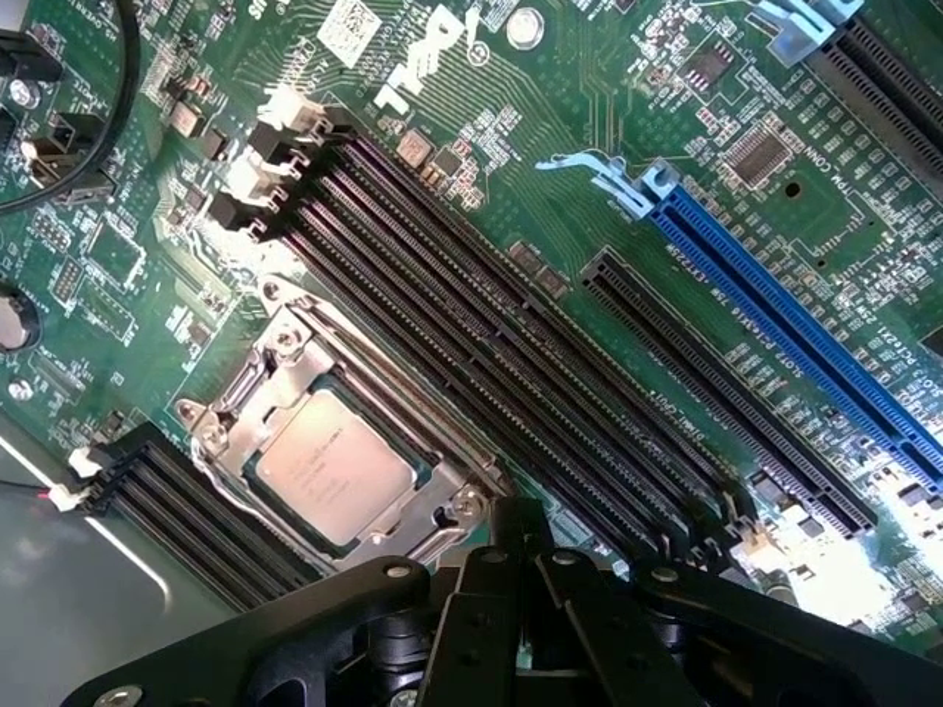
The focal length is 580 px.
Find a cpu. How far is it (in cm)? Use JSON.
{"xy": [329, 469], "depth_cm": 17.3}
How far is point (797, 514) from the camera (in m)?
0.147
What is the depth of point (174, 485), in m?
0.197
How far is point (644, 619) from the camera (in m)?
0.087
